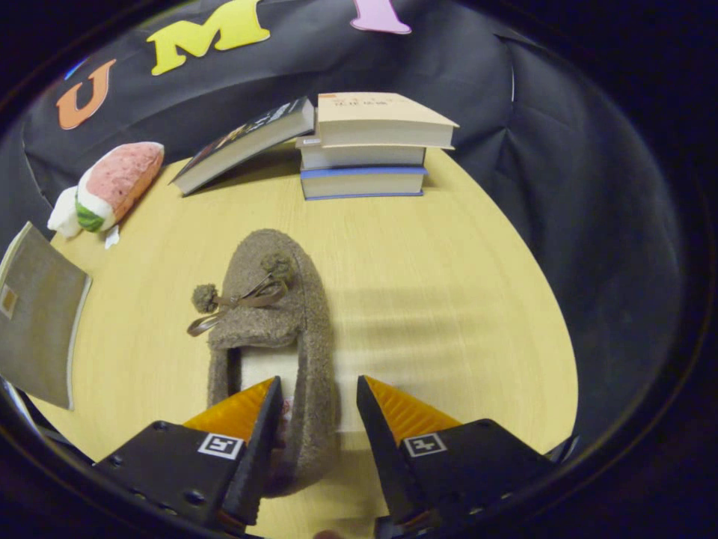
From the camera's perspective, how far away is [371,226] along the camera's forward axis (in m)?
0.266

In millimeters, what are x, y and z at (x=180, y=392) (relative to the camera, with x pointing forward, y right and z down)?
(134, -146, 121)

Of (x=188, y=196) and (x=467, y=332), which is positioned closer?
(x=467, y=332)

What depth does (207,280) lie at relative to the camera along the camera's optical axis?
214 mm

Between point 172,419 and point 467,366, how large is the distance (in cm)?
25.2

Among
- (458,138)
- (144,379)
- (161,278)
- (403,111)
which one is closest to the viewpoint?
(144,379)

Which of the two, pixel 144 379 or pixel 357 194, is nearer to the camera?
pixel 144 379

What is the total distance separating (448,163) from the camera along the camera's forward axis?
0.390 meters

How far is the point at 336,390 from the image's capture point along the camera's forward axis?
0.151m

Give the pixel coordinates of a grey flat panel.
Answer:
(37, 322)

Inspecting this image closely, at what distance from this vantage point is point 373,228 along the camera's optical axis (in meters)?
0.263

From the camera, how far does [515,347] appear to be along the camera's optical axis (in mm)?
169

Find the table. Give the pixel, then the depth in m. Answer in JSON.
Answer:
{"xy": [440, 300], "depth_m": 0.203}

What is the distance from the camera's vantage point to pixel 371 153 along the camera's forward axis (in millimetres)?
264

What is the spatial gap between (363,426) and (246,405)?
8.6 cm

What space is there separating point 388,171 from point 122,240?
456mm

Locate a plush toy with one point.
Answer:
[107,187]

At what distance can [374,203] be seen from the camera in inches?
11.62

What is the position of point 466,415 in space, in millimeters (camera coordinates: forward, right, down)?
(134, 86, 123)

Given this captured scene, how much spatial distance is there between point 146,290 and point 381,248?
0.915ft
